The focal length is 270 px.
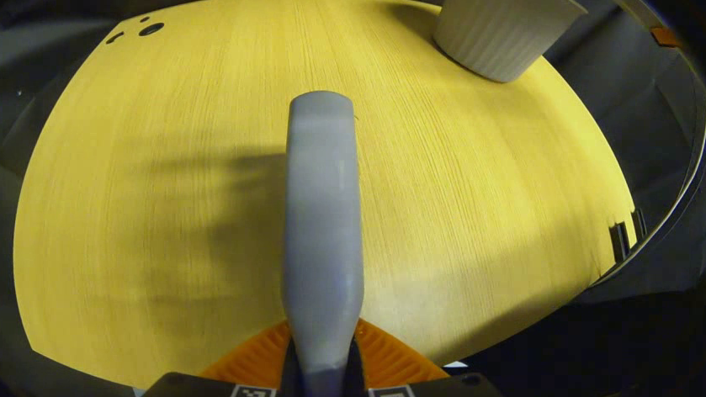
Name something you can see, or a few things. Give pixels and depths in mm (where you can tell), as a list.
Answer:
- yellow wooden desktop (166, 185): 213 mm
- white ribbed garbage bin (502, 17)

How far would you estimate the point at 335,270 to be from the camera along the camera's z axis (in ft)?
0.33

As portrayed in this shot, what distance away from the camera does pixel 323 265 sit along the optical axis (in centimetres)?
10.0

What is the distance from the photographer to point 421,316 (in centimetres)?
21.8

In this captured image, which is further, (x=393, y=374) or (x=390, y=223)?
(x=390, y=223)

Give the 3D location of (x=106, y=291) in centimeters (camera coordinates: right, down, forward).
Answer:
(-22.7, 10.2, 15.7)

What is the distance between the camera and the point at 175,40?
29.5cm

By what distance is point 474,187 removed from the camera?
0.936 ft

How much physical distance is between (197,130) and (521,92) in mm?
538

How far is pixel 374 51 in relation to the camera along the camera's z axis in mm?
350

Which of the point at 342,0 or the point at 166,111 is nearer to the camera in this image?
the point at 166,111

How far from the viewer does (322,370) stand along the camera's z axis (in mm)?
88

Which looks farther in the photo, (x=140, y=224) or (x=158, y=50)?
(x=158, y=50)

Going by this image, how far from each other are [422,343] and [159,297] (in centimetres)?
23.9

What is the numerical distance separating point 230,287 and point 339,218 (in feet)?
0.48

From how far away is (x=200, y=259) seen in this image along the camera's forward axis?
0.20 meters

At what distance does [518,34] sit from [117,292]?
602 millimetres

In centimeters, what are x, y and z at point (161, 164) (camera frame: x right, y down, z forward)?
(-19.2, -4.0, 22.0)
